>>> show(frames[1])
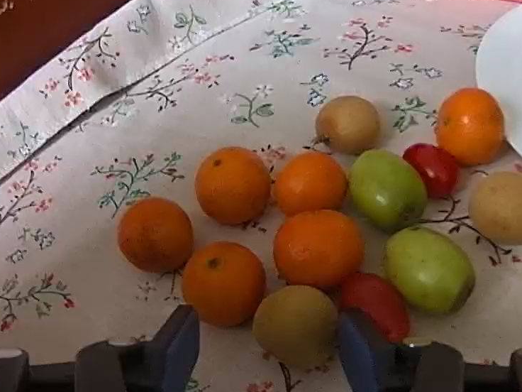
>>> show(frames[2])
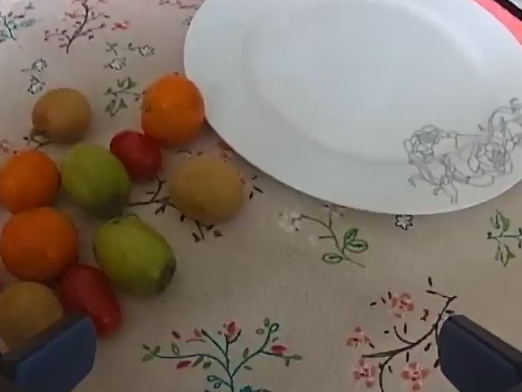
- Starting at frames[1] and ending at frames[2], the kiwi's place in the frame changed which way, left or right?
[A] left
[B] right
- A
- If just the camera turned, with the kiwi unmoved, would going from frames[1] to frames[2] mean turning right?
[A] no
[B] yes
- B
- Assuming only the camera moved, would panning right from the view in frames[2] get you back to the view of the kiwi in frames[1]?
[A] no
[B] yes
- A
